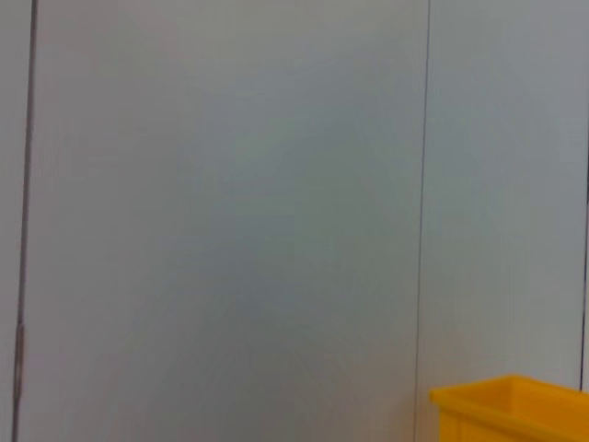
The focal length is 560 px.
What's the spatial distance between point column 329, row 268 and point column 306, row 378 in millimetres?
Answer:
101
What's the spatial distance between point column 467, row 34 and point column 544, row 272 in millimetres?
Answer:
344
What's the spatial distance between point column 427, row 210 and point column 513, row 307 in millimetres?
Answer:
216
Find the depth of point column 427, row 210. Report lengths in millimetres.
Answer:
607
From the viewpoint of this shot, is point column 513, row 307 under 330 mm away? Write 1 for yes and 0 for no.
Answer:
0
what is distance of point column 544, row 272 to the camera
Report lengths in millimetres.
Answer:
773
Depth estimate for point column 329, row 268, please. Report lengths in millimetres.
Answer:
523
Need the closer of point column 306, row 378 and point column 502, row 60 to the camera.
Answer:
point column 306, row 378
